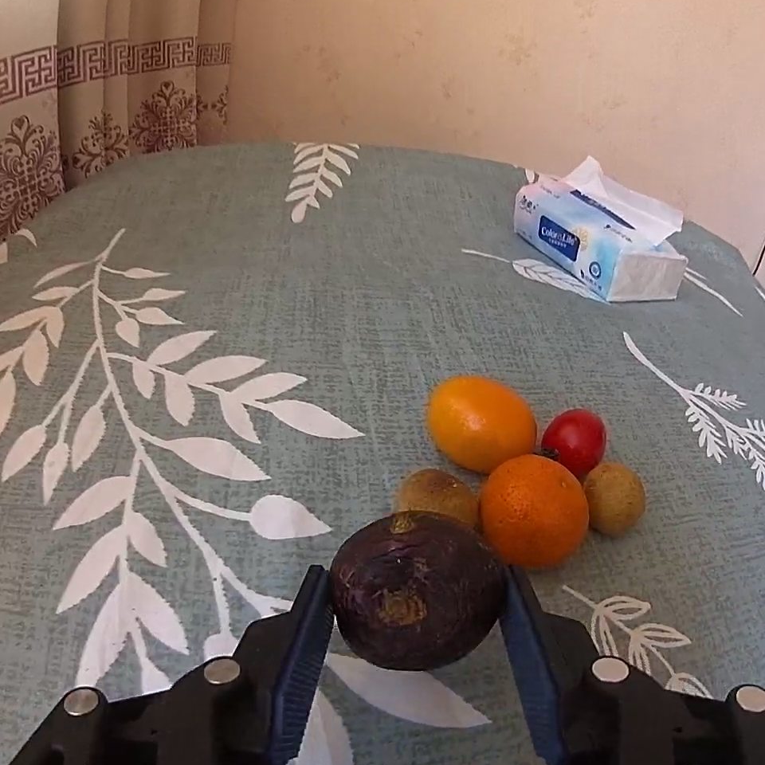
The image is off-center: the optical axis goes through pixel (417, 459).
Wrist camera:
Q: Using a camera-centered coordinate system with x right, y down, z forward, where is the yellow-orange citrus, in metres?
A: (0.025, -0.011, 0.183)
